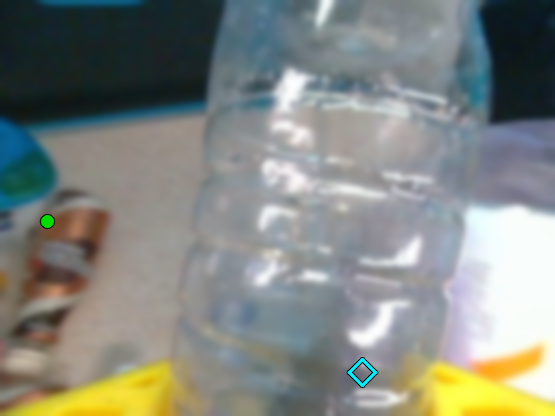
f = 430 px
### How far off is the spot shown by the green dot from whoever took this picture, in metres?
That's 0.388 m.

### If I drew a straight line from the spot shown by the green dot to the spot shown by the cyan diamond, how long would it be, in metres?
I'd say 0.393 m.

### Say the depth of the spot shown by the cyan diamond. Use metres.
0.061 m, roughly.

